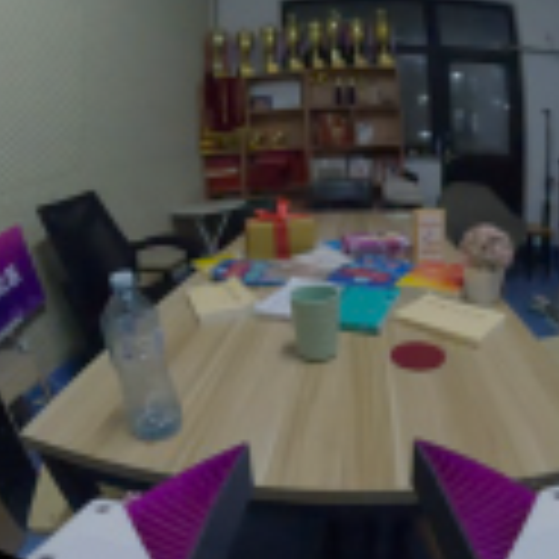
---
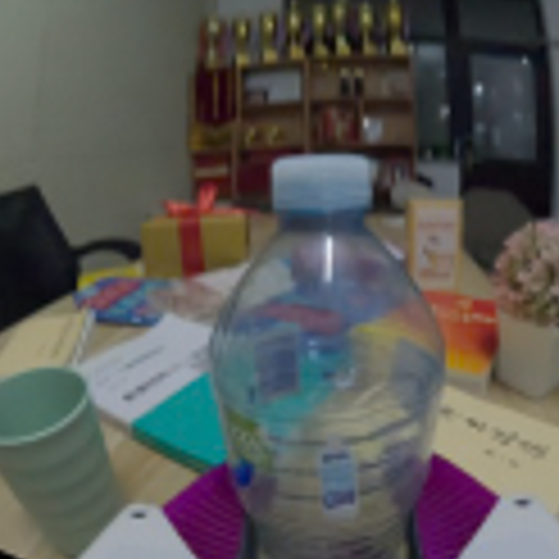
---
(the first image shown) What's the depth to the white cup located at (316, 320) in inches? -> 24.0 inches.
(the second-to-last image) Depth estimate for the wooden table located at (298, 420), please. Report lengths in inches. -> 19.4 inches.
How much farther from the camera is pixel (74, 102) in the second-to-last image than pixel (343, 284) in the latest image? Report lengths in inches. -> 70.5 inches.
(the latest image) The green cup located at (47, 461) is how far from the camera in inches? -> 6.2 inches.
